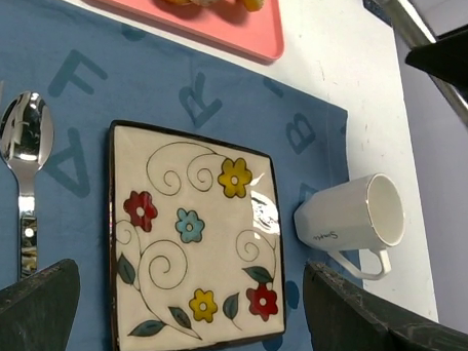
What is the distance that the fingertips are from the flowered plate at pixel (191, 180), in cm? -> 27.5
